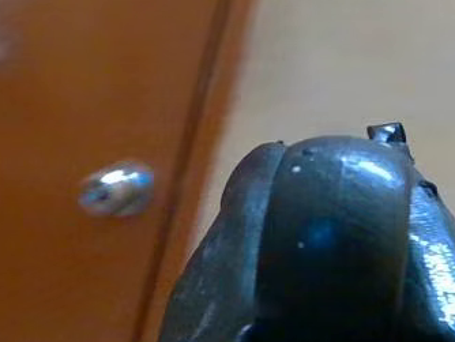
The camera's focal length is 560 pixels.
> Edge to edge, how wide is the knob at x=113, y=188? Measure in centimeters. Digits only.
5.4
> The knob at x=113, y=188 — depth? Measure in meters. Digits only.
0.590
